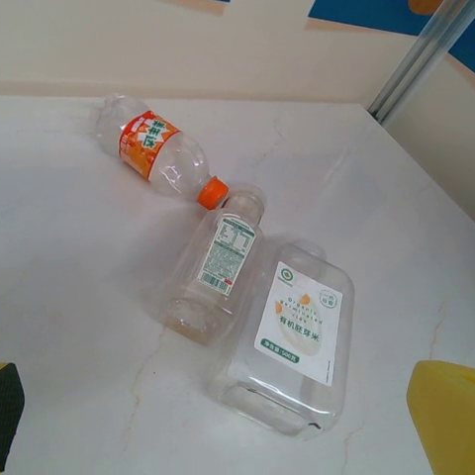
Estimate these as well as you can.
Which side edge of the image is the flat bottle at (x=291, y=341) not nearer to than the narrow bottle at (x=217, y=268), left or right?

left

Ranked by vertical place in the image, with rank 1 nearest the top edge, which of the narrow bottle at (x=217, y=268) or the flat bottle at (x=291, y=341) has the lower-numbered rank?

the narrow bottle

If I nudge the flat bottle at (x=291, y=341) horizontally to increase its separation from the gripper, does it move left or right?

right

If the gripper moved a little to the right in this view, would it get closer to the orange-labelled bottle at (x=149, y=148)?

no

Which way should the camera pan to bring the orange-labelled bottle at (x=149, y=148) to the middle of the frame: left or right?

left

